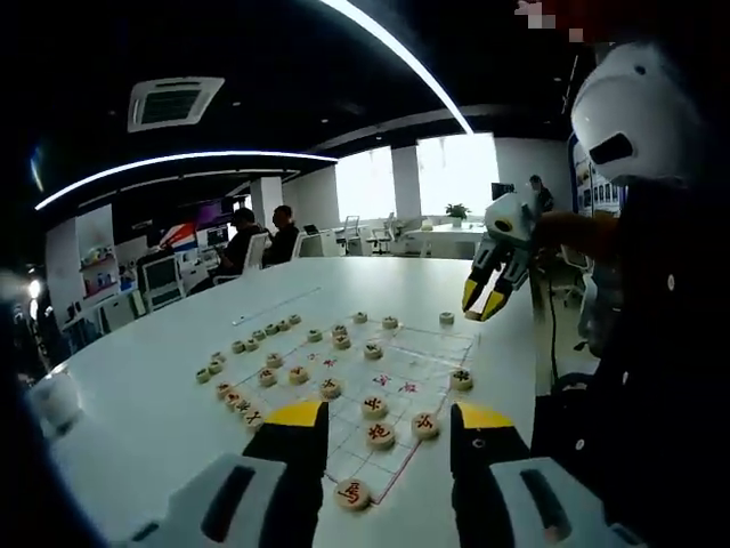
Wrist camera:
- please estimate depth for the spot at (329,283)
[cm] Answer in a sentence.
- The spot at (329,283) appears at a camera distance of 73.2 centimeters.
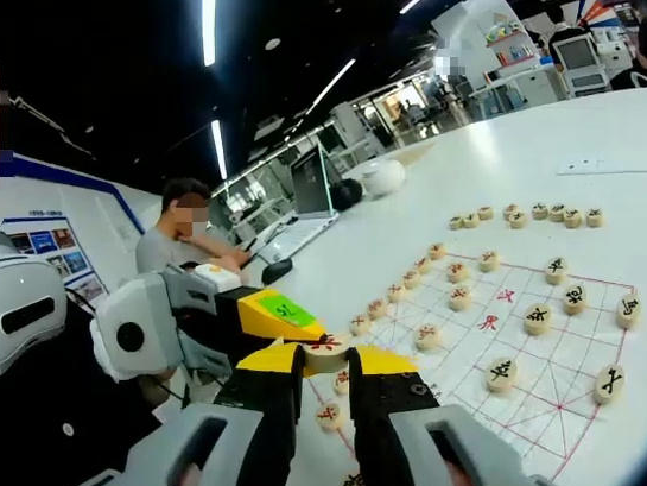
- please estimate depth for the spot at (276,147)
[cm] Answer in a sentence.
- The spot at (276,147) appears at a camera distance of 551.7 centimeters.
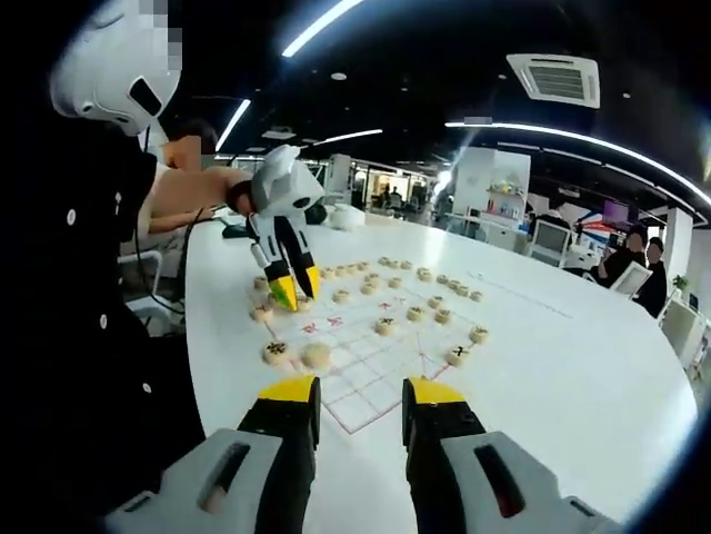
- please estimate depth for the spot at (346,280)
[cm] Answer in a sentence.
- The spot at (346,280) appears at a camera distance of 42.0 centimeters.
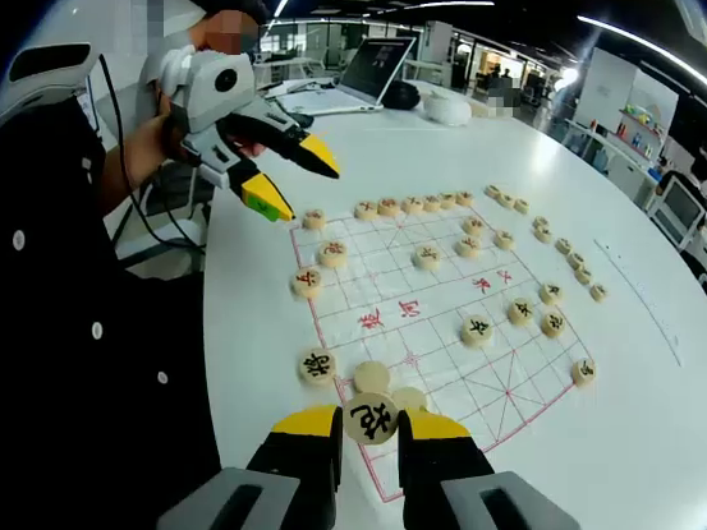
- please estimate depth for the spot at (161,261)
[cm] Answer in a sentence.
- The spot at (161,261) appears at a camera distance of 41.2 centimeters.
